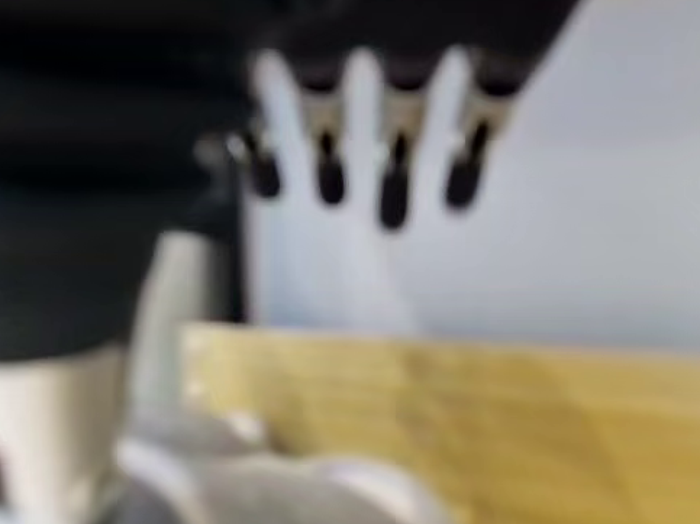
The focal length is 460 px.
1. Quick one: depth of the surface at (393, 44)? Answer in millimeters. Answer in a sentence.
The estimated depth of the surface at (393, 44) from the camera is 80 millimeters.
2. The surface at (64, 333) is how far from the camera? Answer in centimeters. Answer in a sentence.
The surface at (64, 333) appears at a camera distance of 10.5 centimeters.
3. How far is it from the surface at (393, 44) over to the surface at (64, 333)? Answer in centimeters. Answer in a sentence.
The 3D distance between the surface at (393, 44) and the surface at (64, 333) comes to 9.2 centimeters.
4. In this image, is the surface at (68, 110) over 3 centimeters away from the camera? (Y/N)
Y.
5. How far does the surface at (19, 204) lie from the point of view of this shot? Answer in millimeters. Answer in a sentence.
In camera coordinates, the surface at (19, 204) has a depth of 79 millimeters.
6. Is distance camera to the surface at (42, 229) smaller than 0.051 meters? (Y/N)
N.
